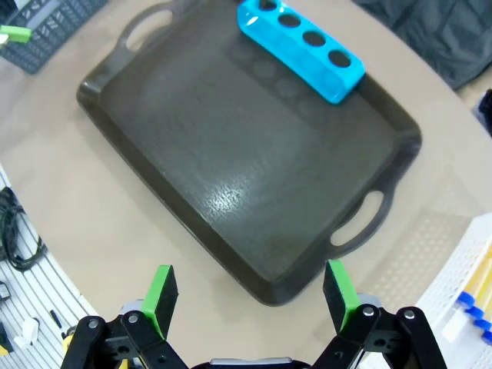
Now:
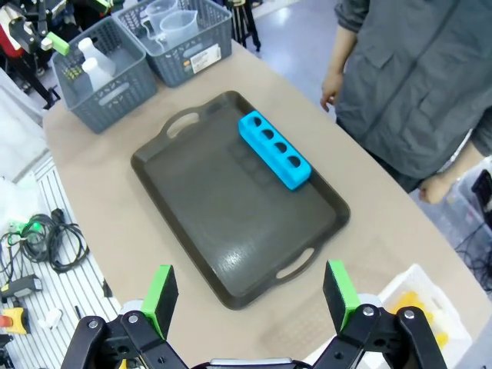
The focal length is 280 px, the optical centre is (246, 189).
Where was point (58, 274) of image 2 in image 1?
[23, 273]
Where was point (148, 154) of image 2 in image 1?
[102, 80]
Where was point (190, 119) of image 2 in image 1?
[159, 21]
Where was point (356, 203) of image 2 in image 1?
[420, 121]
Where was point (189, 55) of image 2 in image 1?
out of view
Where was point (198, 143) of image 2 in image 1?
[177, 51]
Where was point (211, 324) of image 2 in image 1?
[241, 328]
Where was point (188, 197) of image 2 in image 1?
[172, 134]
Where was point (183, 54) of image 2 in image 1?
out of view
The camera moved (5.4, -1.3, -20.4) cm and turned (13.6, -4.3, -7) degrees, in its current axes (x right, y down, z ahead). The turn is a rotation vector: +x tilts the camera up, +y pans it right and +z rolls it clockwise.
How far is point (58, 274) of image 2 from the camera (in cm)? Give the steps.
Same point in image 1: (23, 273)
Lens distortion: too large to triangulate
Depth by eye ≈ 64.3 cm
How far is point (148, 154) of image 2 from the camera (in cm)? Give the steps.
Same point in image 1: (102, 80)
Lens distortion: too large to triangulate
Depth by eye ≈ 58.9 cm
